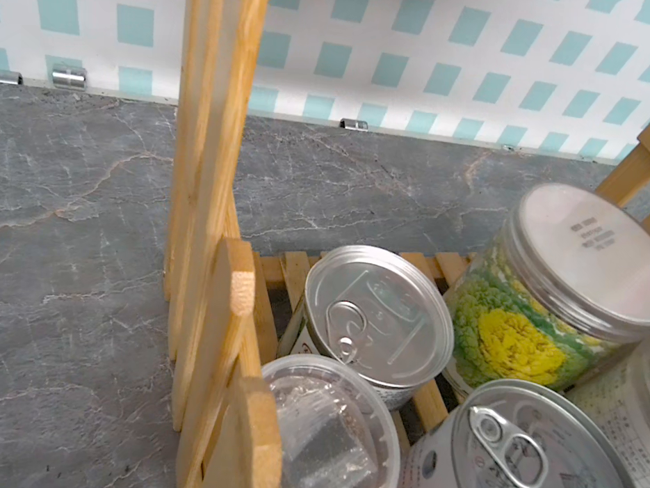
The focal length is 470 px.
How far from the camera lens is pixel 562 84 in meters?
0.553

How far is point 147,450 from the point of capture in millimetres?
222

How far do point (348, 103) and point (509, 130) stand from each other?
202mm

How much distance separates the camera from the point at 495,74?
1.714 feet

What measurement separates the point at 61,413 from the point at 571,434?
23.3 cm

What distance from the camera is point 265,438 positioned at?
0.264 ft

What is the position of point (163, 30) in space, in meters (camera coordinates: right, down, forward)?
(-0.141, -0.168, 0.405)

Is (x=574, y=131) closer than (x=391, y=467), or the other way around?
(x=391, y=467)

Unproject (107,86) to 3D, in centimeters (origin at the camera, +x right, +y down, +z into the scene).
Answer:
(-20.3, -13.4, 42.5)

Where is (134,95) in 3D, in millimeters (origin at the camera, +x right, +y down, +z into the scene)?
(-182, -130, 438)

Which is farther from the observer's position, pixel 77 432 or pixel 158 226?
pixel 158 226

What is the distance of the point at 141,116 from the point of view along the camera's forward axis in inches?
15.04

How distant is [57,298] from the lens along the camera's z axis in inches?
10.16

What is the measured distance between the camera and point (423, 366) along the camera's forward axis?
8.53 inches

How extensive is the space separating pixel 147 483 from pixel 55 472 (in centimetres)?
4.4

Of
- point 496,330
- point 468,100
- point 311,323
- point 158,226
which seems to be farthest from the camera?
point 468,100

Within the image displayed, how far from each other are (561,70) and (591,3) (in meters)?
0.063

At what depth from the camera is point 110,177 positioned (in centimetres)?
33.0

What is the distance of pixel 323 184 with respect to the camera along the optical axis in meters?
0.404

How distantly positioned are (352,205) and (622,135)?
0.416 metres

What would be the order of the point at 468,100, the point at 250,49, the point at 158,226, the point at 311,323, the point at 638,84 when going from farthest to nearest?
the point at 638,84 > the point at 468,100 > the point at 158,226 > the point at 311,323 > the point at 250,49

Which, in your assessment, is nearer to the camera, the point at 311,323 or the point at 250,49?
the point at 250,49

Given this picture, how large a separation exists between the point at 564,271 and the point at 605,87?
426 millimetres
